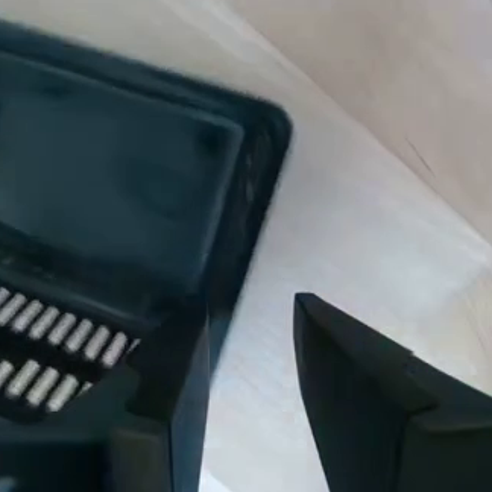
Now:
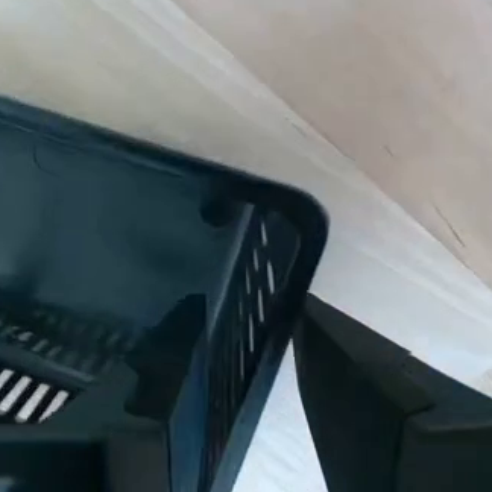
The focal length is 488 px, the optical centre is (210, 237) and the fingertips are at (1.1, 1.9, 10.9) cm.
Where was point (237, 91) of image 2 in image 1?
[225, 30]
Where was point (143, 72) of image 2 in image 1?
[142, 12]
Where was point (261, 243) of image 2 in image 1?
[246, 169]
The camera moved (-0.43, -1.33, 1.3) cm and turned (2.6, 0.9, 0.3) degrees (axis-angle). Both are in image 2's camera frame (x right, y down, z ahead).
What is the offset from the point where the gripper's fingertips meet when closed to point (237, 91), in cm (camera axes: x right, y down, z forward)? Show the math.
In image 1: (225, 30)
Lens distortion: small
Without the rotation = (225, 30) rotated by (-2.6, -0.9, -0.3) degrees = (216, 56)
Parallax in y = 56 - 91 = -35 px
Pixels from centre = 56 - 237 = -181 px
Depth = (focal length · move down - pixels from centre · move ahead) / parallax = (488 · (-1.33) - (-181) · 1.3) / (-35) = (-649.04 - (-235.3)) / (-35) = -413.74 / (-35) = 11.8 cm
Right of the camera = (x - centre x) · depth / focal length = (237 - 210) · 11.8 / 488 = 0.7 cm
Down from the camera = (y - centre y) · depth / focal length = (91 - 237) · 11.8 / 488 = -3.5 cm
From the fingertips = (right, down, depth) - fingertips = (0.7, -3.5, 11.8) - (1.1, 1.9, 10.9) = (-0.4, -5.4, 0.9) cm
Would the fingertips close on that exact spot? no
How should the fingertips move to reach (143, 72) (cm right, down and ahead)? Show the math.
In image 1: (142, 12)
Lens distortion: small
Without the rotation = (142, 12) rotated by (-2.6, -0.9, -0.3) degrees = (134, 38)
Parallax in y = 38 - 72 = -34 px
Pixels from centre = 38 - 237 = -199 px
Depth = (focal length · move down - pixels from centre · move ahead) / parallax = (488 · (-1.33) - (-199) · 1.3) / (-34) = (-649.04 - (-258.7)) / (-34) = -390.34 / (-34) = 11.5 cm
Right of the camera = (x - centre x) · depth / focal length = (143 - 210) · 11.5 / 488 = -1.6 cm
Down from the camera = (y - centre y) · depth / focal length = (72 - 237) · 11.5 / 488 = -3.9 cm
From the fingertips = (right, down, depth) - fingertips = (-1.6, -3.9, 11.5) - (1.1, 1.9, 10.9) = (-2.7, -5.8, 0.6) cm
Would the fingertips close on that exact spot? no
